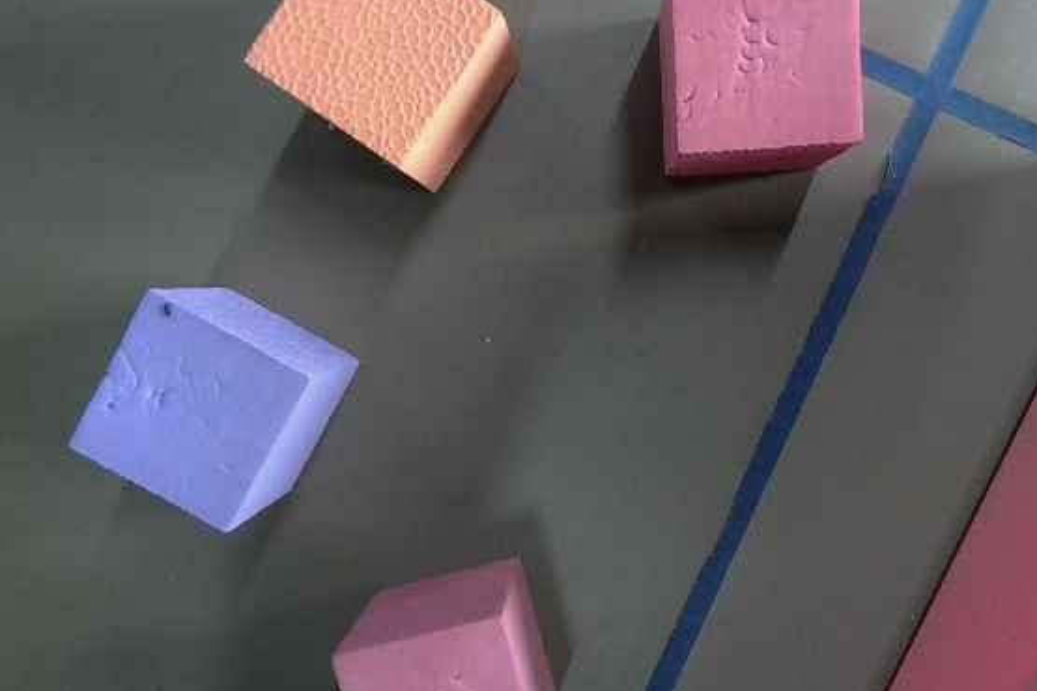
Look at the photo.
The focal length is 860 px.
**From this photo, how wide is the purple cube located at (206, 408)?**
Approx. 7.7 centimetres.

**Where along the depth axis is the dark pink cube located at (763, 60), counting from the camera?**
Approx. 27.7 centimetres.

